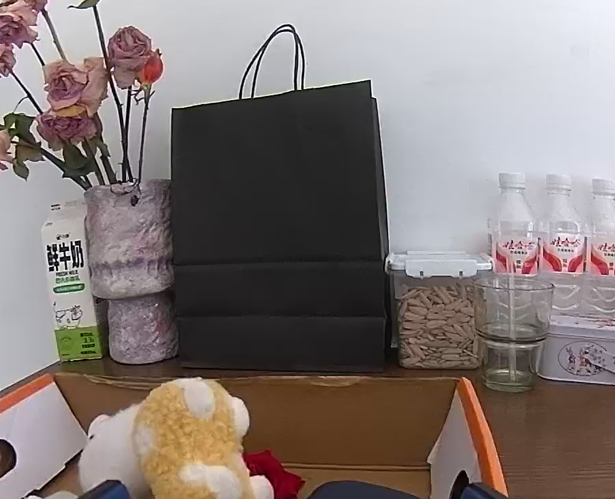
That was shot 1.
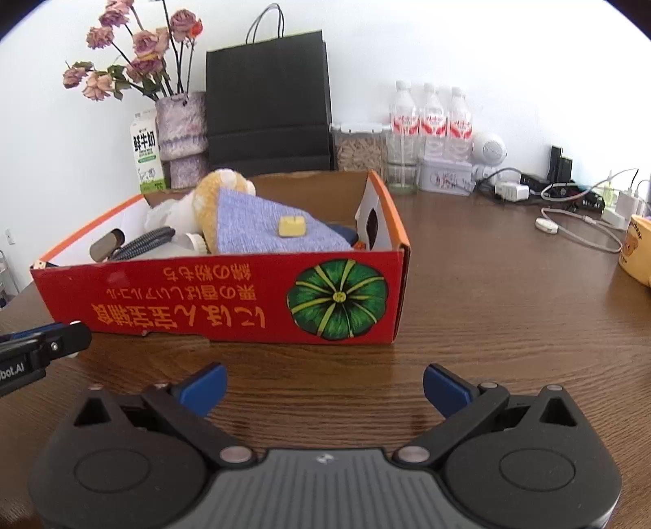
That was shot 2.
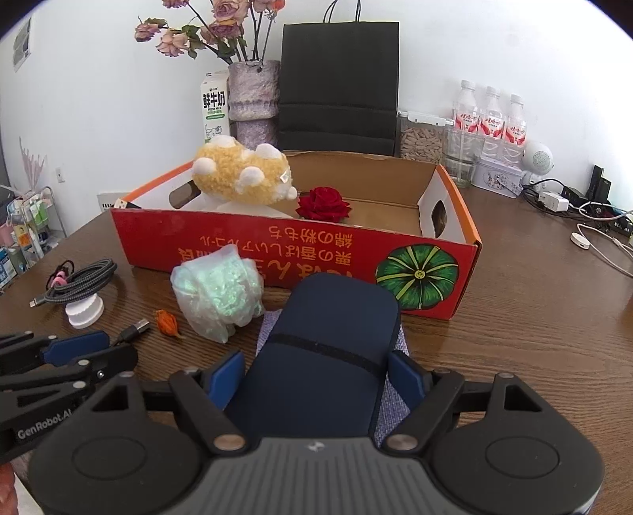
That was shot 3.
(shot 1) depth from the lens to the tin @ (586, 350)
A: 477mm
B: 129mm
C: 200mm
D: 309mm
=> A
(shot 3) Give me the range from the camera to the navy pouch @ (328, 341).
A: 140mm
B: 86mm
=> A
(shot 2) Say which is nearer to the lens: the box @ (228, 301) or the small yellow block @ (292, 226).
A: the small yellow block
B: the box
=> B
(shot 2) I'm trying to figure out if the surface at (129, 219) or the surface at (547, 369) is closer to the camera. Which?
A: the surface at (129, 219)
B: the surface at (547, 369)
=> B
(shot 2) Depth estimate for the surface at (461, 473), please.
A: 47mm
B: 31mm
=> A
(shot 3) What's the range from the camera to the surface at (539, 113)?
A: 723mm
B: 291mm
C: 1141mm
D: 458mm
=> D
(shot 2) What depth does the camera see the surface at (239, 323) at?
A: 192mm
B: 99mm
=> A
